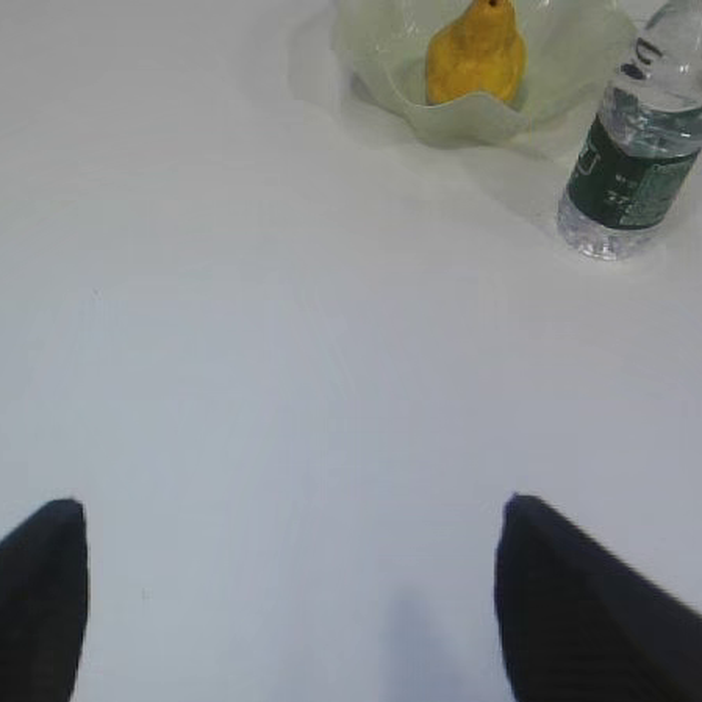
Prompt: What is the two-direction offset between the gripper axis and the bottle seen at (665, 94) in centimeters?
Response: right: 19.3, up: 5.2

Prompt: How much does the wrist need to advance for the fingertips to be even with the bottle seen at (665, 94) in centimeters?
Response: 31.7

